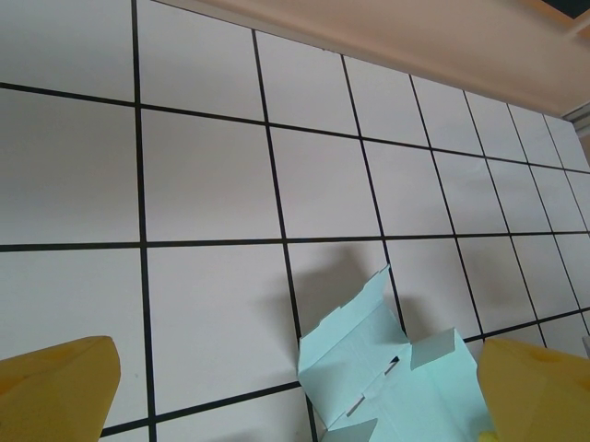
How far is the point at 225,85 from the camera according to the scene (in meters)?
0.294

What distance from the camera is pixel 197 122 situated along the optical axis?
0.271m

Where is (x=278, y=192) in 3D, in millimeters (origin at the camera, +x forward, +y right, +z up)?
(286, -11, 24)

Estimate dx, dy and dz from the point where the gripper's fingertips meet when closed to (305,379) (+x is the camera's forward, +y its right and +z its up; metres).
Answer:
(0.155, 0.007, -0.073)

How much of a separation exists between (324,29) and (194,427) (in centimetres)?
36.8

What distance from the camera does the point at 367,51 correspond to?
1.330 ft

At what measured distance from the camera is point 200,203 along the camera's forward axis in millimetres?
253

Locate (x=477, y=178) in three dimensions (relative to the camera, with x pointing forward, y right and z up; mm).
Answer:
(428, 218, 53)

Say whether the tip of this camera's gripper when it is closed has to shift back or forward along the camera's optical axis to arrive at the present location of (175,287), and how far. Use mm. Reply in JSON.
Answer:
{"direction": "forward", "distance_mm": 133}

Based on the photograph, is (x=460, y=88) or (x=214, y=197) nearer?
(x=214, y=197)

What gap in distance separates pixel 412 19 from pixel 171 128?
292 mm

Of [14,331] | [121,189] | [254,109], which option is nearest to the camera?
[14,331]

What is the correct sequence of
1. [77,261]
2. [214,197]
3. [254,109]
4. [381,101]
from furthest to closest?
1. [381,101]
2. [254,109]
3. [214,197]
4. [77,261]

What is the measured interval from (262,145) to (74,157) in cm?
13.2

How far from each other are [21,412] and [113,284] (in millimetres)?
159

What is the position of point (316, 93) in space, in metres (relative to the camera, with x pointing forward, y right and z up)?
(0.341, 0.022, 0.122)

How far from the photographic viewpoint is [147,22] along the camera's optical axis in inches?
10.90

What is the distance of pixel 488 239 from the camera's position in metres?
0.400

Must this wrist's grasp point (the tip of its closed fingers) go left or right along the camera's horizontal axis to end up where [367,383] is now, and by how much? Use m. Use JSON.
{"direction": "right", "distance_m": 0.054}

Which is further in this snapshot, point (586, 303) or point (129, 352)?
point (586, 303)

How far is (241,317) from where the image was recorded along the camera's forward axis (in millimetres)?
242

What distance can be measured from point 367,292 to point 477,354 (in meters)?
0.150

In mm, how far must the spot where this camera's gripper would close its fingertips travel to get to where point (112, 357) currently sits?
47

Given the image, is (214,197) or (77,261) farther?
(214,197)

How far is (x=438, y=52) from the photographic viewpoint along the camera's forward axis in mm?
441

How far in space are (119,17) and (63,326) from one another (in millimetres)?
220

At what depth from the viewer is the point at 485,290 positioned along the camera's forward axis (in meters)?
0.371
